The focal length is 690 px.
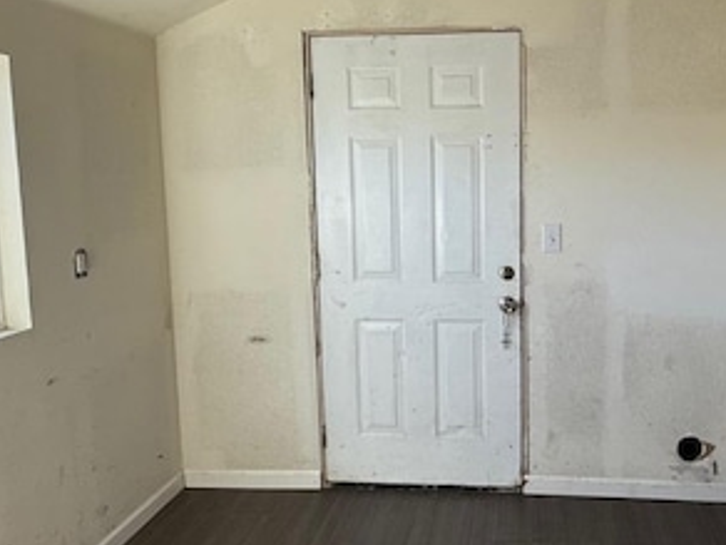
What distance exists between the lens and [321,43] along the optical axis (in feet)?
9.73

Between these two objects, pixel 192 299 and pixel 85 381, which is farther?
pixel 192 299

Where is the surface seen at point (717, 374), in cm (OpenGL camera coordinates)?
(150, -43, -273)

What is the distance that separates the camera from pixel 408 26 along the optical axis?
2.85 m

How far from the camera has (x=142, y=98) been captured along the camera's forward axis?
3079mm

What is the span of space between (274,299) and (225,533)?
3.16 ft

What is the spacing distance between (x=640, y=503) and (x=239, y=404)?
183cm

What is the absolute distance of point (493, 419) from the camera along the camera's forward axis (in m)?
3.03

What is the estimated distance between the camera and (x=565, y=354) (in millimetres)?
2893

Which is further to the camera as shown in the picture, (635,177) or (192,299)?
(192,299)

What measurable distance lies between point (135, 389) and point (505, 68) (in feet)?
6.62

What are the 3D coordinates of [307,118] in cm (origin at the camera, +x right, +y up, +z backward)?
(-22, 67, -303)

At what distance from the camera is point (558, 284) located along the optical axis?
2860 millimetres

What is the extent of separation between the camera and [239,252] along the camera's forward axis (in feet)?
10.6

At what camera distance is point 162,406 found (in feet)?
10.8

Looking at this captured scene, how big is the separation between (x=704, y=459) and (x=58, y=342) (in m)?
2.55

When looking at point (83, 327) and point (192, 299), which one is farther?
point (192, 299)

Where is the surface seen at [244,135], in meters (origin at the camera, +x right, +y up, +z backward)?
(-0.49, 0.61, -3.13)

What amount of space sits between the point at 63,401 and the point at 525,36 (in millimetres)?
2203

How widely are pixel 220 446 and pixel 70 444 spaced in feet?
2.61

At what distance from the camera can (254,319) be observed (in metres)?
3.26
